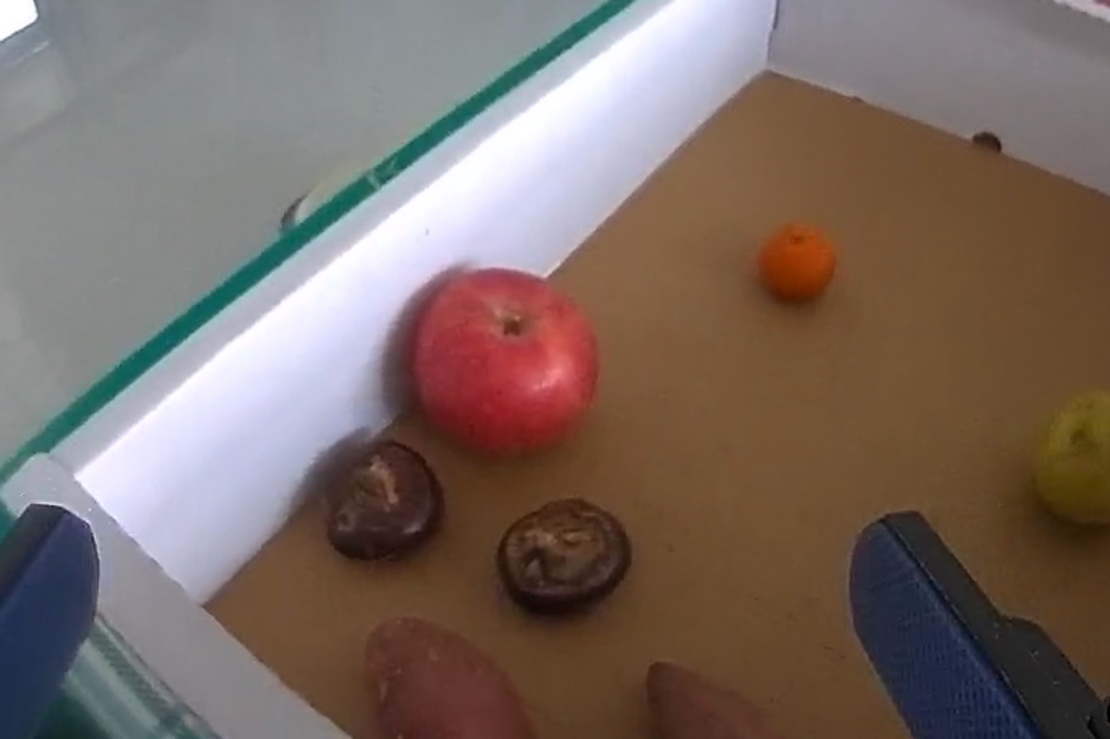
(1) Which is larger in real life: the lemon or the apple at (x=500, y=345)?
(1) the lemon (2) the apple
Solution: 2
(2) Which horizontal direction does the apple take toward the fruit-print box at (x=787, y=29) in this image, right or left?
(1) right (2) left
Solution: 1
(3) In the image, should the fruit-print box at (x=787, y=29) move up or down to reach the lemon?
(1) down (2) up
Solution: 1
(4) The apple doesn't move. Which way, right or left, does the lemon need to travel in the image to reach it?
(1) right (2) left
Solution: 2
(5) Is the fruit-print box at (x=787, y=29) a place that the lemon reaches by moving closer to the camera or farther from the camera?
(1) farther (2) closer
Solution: 1
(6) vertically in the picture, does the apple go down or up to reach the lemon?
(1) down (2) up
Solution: 1
